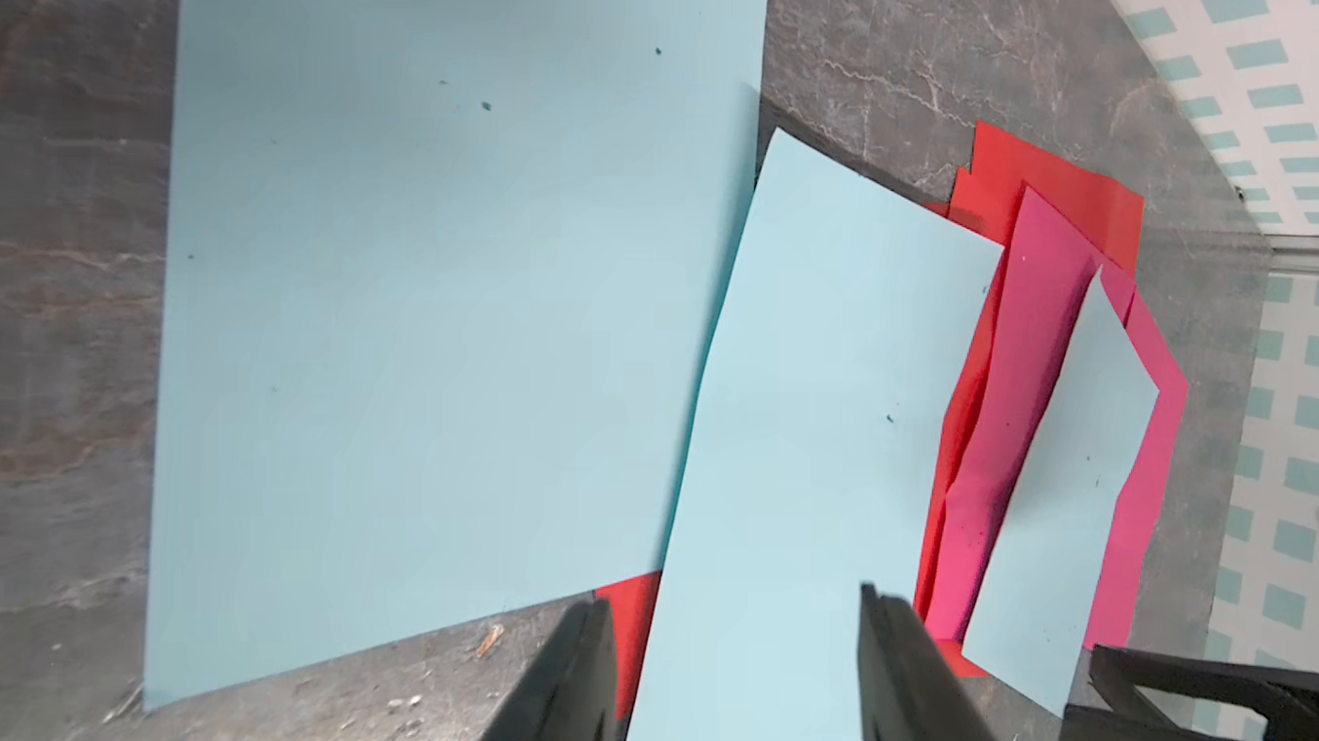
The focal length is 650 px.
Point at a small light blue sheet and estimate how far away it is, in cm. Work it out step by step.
Position in the image: (1025, 635)
Edge pixels: (1011, 685), (1119, 320)
Size in the image = √((1119 − 1011)² + (685 − 320)²) = 381 px
Actual size ≈ 21.2 cm
Depth = focal length × actual size / size in the image = 650 × 21.2 / 381 = 36.2 cm
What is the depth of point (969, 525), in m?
0.32
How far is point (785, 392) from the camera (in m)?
0.23
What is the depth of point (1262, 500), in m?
0.67
